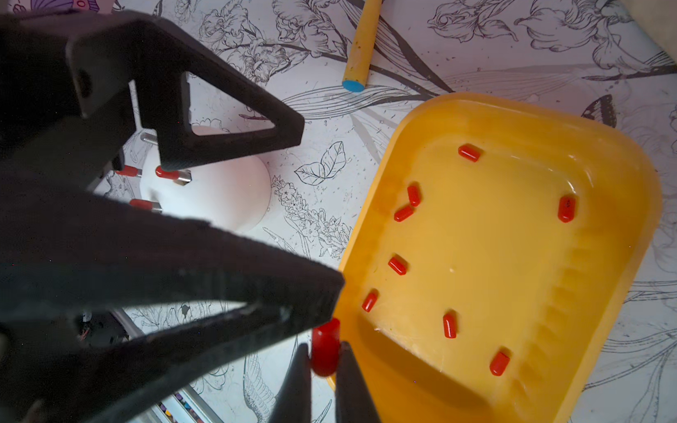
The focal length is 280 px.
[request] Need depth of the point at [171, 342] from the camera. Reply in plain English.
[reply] Roughly 0.063 metres from the viewpoint.
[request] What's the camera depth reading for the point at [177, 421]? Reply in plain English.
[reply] About 0.362 metres from the camera.
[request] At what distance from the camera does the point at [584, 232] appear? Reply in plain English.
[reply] Looks like 0.228 metres.
